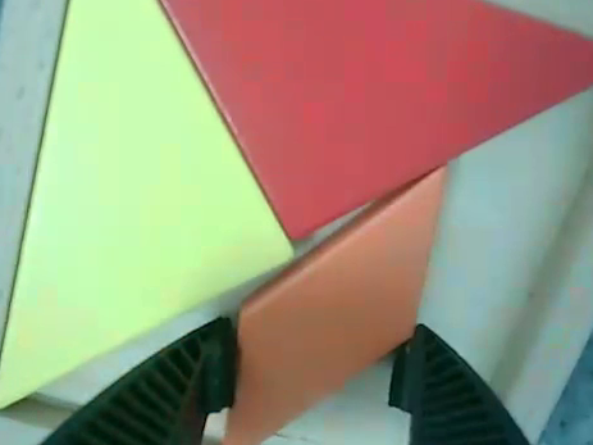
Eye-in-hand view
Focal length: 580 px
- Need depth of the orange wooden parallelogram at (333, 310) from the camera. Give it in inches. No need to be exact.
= 5
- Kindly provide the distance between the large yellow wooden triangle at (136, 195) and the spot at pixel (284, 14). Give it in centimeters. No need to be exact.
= 4
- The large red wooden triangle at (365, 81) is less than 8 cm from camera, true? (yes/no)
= no
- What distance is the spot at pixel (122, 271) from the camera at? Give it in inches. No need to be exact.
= 4
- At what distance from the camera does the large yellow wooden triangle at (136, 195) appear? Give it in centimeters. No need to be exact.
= 11
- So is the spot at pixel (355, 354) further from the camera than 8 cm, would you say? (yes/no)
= yes
